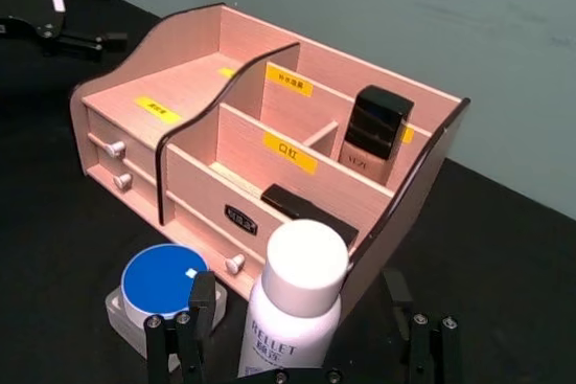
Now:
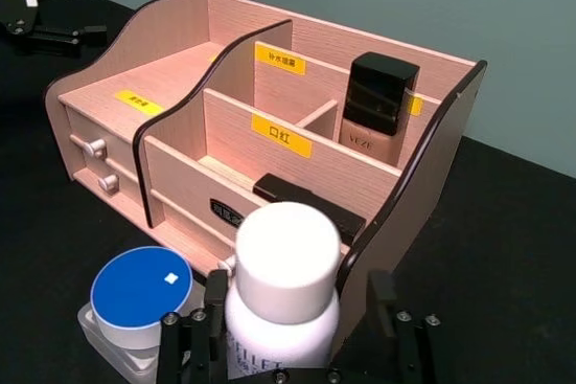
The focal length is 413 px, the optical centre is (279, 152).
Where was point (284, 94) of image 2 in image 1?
[290, 112]
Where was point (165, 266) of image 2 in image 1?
[186, 261]
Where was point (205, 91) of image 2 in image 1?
[221, 106]
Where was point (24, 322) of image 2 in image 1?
[49, 305]
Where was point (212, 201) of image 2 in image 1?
[227, 207]
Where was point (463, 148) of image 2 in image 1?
[444, 169]
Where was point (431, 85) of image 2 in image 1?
[421, 116]
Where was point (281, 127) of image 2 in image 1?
[290, 145]
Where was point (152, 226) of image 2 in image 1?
[163, 223]
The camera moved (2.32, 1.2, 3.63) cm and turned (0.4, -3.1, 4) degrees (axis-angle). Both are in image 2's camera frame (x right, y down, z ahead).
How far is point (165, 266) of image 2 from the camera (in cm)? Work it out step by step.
In image 1: (186, 261)
Lens distortion: small
With the camera's turn undone = (186, 261) rotated by (-0.4, 3.1, -4) degrees = (217, 268)
Parallax in x = 217 - 165 = 52 px
Pixels from centre = 217 - 279 = -62 px
Depth = (focal length * move right - pixels from centre * move ahead) / parallax = (413 * 2.32 - (-62) * 3.63) / 52 = (958.16 - (-225.06)) / 52 = 1183.22 / 52 = 22.8 cm
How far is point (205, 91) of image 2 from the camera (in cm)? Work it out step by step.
In image 1: (221, 106)
Lens distortion: small
With the camera's turn undone = (221, 106) rotated by (-0.4, 3.1, -4) degrees = (241, 113)
Parallax in x = 241 - 205 = 36 px
Pixels from centre = 241 - 279 = -38 px
Depth = (focal length * move right - pixels from centre * move ahead) / parallax = (413 * 2.32 - (-38) * 3.63) / 36 = (958.16 - (-137.94)) / 36 = 1096.1 / 36 = 30.4 cm
